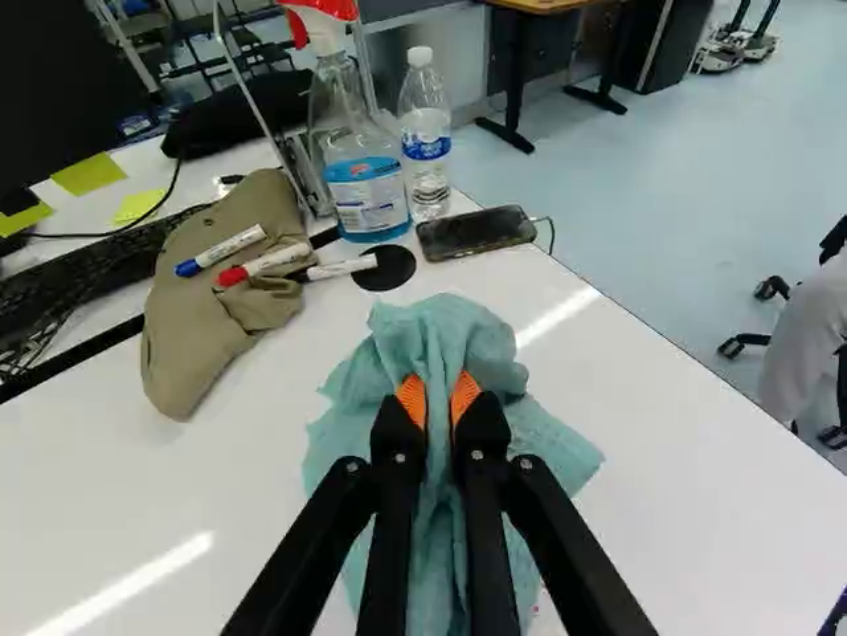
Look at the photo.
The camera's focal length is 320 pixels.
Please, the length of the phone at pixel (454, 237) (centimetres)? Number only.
15.9
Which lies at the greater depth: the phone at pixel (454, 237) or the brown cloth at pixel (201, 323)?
phone
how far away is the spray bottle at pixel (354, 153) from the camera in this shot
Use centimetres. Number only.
36.6
